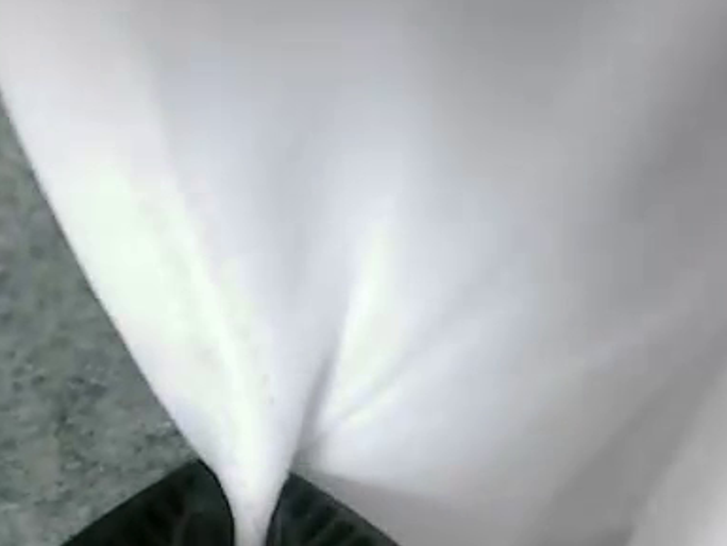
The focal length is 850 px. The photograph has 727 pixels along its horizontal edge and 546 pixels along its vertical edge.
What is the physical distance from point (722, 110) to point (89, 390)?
0.083 m

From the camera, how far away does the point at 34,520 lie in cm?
11.7

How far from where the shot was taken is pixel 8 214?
0.310 feet

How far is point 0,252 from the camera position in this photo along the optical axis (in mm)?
96

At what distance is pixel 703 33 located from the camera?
98 millimetres

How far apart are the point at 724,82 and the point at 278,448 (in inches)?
2.74

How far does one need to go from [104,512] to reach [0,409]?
0.077ft

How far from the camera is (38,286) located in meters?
0.099

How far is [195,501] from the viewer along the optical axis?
0.110 metres

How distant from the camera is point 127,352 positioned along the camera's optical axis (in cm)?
10.3

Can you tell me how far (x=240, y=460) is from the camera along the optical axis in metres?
0.113

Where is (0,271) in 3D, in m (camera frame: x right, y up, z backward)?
(-0.042, 0.000, -0.097)

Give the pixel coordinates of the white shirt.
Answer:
(433, 174)

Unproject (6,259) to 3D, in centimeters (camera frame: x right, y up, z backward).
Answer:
(-4.1, 0.2, -9.7)
